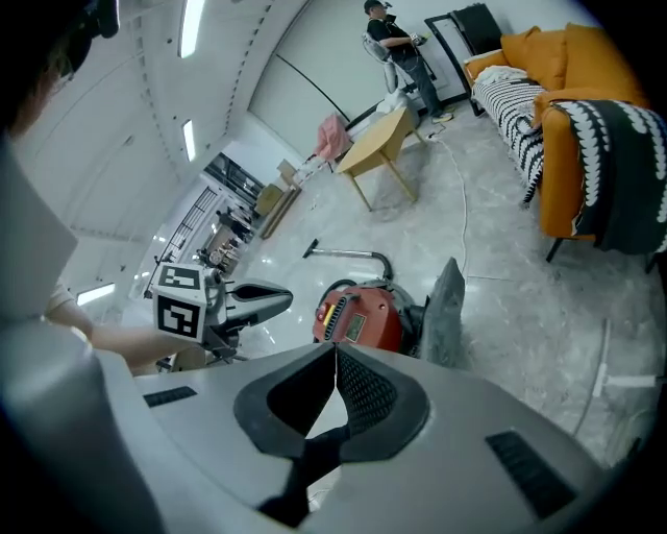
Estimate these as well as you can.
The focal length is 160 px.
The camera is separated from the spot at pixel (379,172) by 159.7 cm.
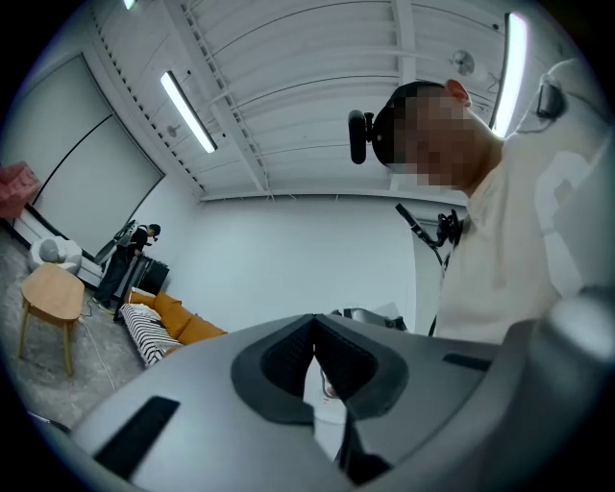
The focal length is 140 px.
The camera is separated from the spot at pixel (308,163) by 181.9 cm.
